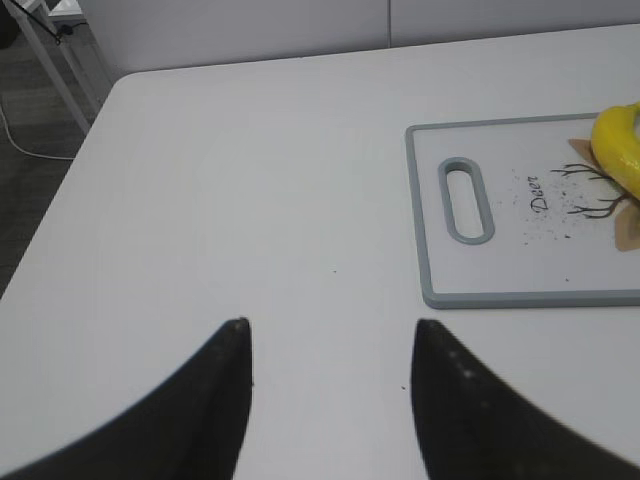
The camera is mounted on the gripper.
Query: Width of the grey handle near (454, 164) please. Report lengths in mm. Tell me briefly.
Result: Width-wise, the grey handle near (454, 164) comes in at 40 mm.
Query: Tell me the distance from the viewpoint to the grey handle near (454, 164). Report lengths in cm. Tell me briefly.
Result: Along the camera's viewing axis, the grey handle near (454, 164) is 49.3 cm out.
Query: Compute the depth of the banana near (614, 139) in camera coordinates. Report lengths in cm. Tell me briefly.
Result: Seen from the camera, the banana near (614, 139) lies at a depth of 43.4 cm.
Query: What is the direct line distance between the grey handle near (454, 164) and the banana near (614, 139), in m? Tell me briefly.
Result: The distance separating the grey handle near (454, 164) and the banana near (614, 139) is roughly 0.137 m.
